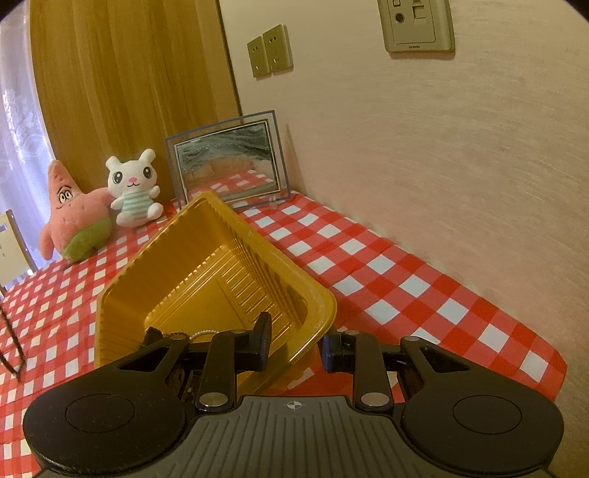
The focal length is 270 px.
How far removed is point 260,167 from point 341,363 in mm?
466

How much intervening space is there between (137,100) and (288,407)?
73.1cm

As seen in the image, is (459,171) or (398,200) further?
(398,200)

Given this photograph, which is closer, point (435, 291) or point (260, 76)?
point (435, 291)

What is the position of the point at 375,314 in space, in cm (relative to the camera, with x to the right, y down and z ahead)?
(8.7, 6.4, 27.9)

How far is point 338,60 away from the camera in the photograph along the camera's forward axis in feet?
0.989

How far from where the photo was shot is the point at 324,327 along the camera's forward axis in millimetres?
122

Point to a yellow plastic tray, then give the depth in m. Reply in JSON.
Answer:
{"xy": [205, 265], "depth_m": 0.328}

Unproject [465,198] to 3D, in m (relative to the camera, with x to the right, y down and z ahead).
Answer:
(0.175, -0.056, 0.237)

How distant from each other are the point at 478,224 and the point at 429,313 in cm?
10.7

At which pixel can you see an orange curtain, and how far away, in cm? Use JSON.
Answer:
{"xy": [129, 92], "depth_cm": 50.1}

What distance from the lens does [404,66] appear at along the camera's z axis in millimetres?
225

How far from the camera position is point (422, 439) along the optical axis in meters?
0.042

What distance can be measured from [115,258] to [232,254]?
1.130 ft

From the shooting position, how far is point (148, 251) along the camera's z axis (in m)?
0.298

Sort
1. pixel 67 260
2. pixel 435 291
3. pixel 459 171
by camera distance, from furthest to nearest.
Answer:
pixel 67 260 > pixel 435 291 > pixel 459 171

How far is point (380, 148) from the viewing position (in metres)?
0.320

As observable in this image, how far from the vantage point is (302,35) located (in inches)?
13.02

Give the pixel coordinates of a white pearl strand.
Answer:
[205,332]

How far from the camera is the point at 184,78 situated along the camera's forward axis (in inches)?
21.81

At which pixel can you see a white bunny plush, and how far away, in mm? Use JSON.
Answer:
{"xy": [135, 187], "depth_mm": 539}

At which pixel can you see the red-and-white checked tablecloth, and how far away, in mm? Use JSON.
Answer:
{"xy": [387, 265], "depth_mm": 337}

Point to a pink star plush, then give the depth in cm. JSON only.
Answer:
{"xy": [74, 217], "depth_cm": 46.1}
